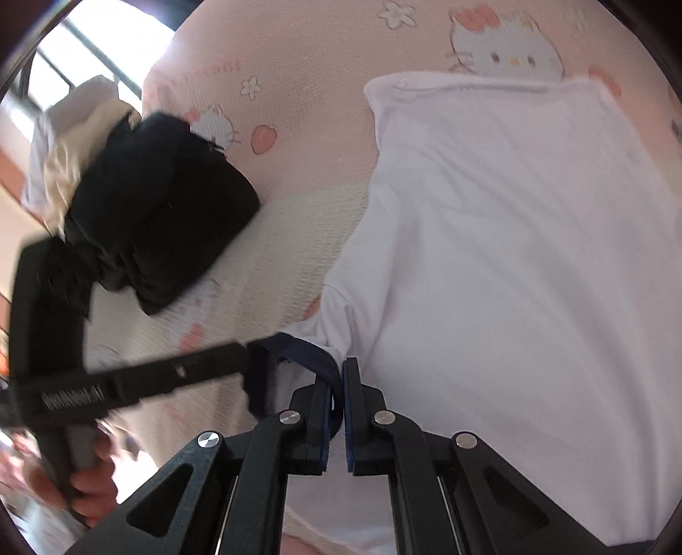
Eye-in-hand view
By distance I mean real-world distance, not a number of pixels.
Based on this photo, what's the distance between the spot at (444, 384) and the spot at (332, 104)? Tell me briefly.
Around 41.4 cm.

Next: depth of the spot at (332, 104) minus depth of the spot at (398, 107). Tell me briefly.
by 9.0 cm

I'd like the distance from the camera to the spot at (164, 406). Tell me briefly.
Depth: 21.9 cm.

Who's farther from the camera here, the spot at (273, 210) or the spot at (281, 379)? Answer in a sentence.
The spot at (273, 210), it's more distant.

